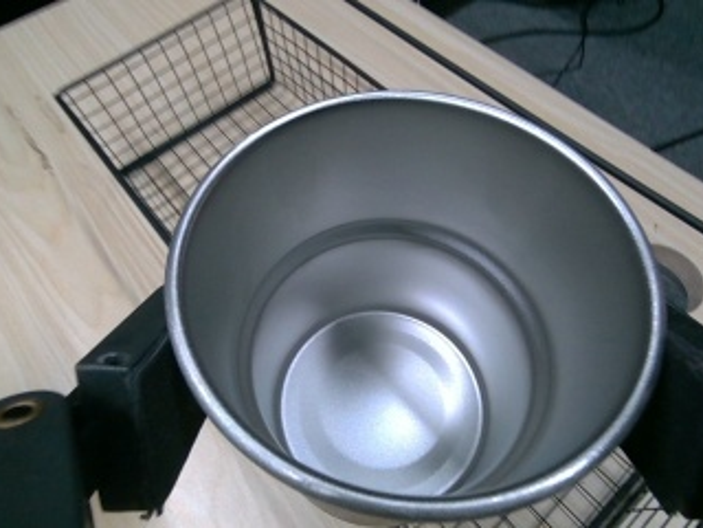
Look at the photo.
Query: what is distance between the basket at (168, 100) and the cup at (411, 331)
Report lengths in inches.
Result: 13.5
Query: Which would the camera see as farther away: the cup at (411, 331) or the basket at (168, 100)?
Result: basket
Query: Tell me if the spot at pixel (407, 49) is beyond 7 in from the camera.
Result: Yep.
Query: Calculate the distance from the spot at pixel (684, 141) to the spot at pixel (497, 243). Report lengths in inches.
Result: 54.7
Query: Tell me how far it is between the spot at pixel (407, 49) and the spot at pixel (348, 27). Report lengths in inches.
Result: 2.4
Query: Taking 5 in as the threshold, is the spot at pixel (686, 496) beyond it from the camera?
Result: Nope.
